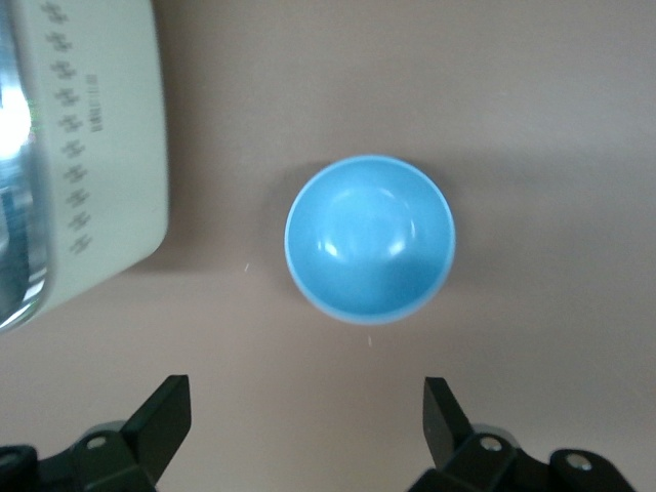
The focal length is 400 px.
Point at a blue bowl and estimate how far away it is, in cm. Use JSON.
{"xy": [370, 231], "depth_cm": 35.1}
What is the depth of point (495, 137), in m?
0.346
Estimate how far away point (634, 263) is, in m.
0.369
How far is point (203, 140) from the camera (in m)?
0.349
